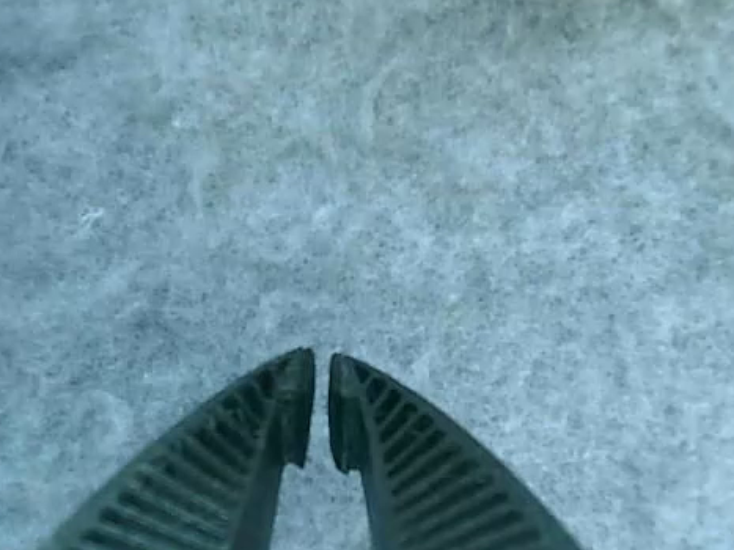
- Say which is nearer to the lens: the surface at (162,498) or the surface at (664,362).
= surface at (162,498)
- Say which is nearer to the lens: the surface at (560,329) or the surface at (417,503).
= surface at (417,503)
- Is the surface at (242,327) less than 7 cm out from the lens?
= no
- How much distance separates the camera from the surface at (181,396) in cm? Just the number.
= 14.2
- depth from camera for the surface at (569,90)
(in cm) Just the number.
= 14.0
- What's the distance between the surface at (417,503) and the surface at (162,498) in cm? Just the number.
= 3.2
